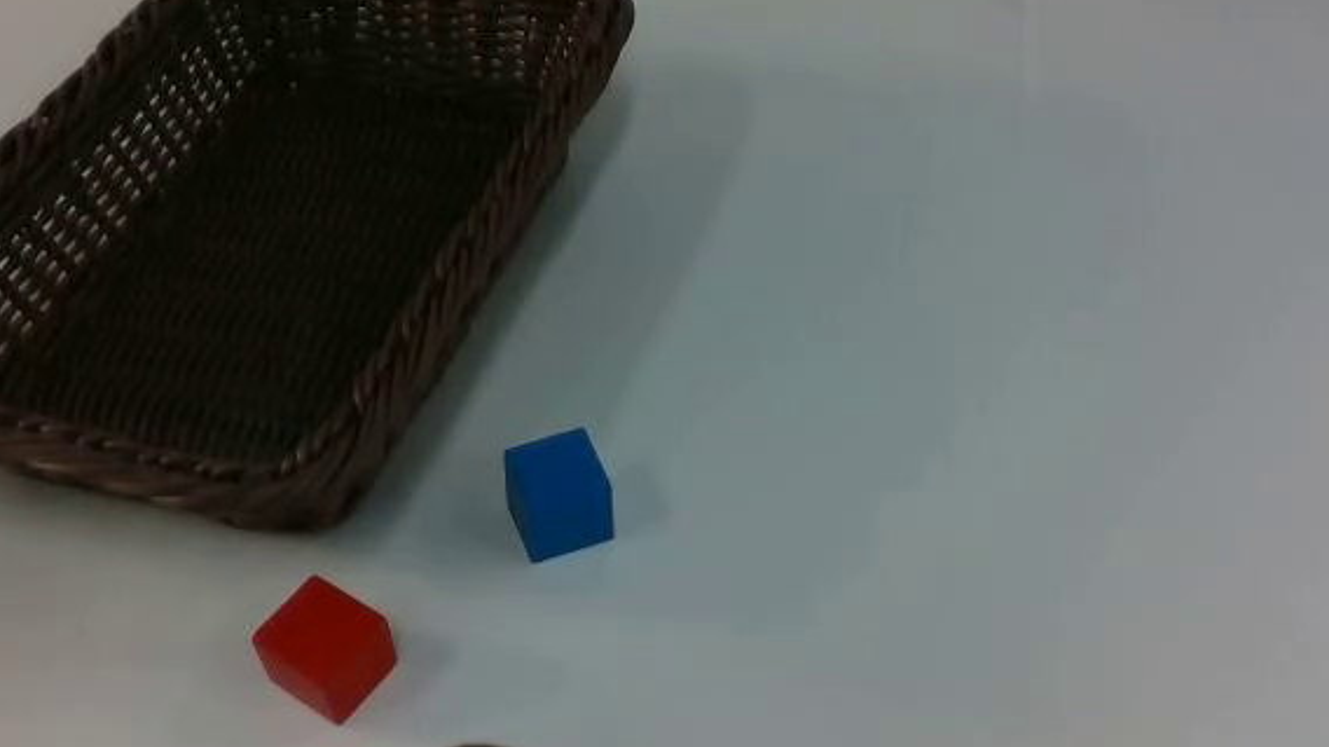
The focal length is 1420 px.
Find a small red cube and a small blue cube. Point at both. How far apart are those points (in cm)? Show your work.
Small red cube: pixel (328, 647), depth ≈ 43.1 cm
Small blue cube: pixel (562, 495), depth ≈ 46.2 cm
Gap in the image plane ≈ 8.4 cm
Depth gap = 46.2 − 43.1 = 3.1 cm
Straight-line distance = √(gap in the image plane² + depth gap²) = √(8.4² + 3.1²) = 9.0 cm
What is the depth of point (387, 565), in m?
0.48
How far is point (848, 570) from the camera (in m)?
0.47
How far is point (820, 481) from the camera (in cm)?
49.8
